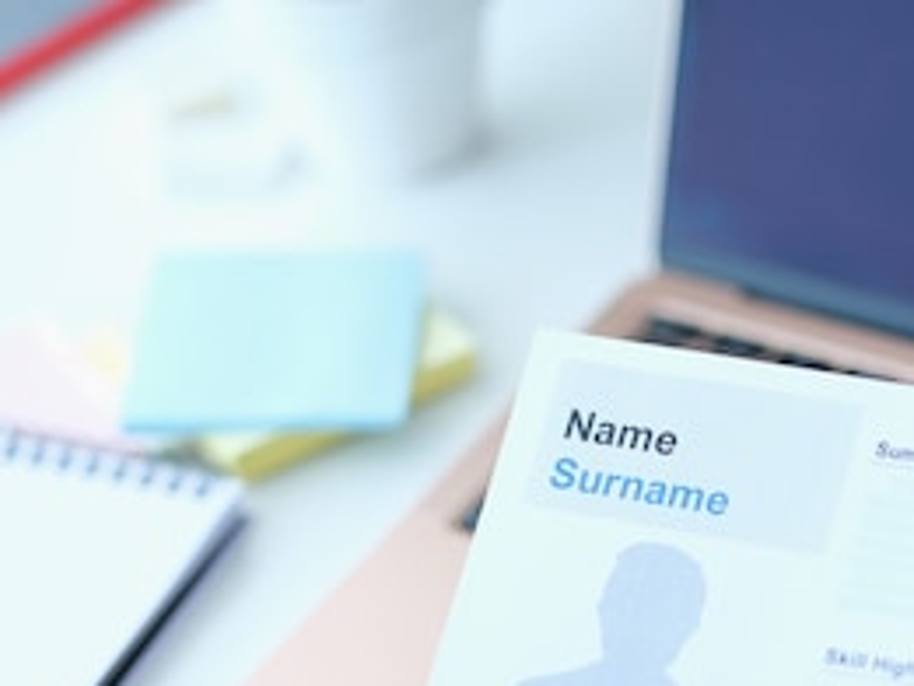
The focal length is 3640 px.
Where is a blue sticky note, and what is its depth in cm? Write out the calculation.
Pixel: (274, 341)
Opposite edges: (134, 358), (418, 323)
Size in the image = √((418 - 134)² + (358 - 323)²) = 286 px
Actual size ≈ 8.4 cm
Depth = focal length × actual size / size in the image = 3640 × 8.4 / 286 = 106.9 cm
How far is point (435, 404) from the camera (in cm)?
107.3
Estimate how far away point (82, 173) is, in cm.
117.7
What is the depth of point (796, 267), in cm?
106.0
